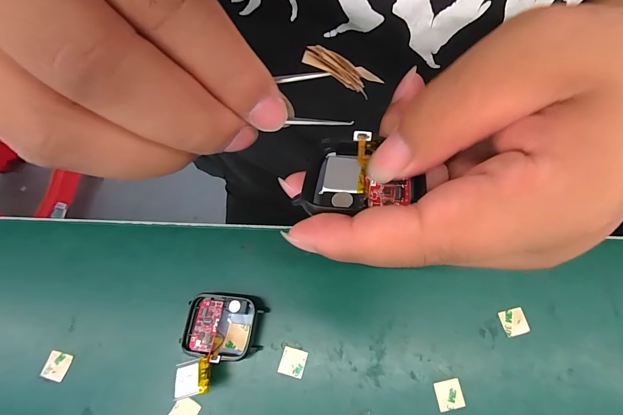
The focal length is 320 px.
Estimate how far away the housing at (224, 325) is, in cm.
20.5
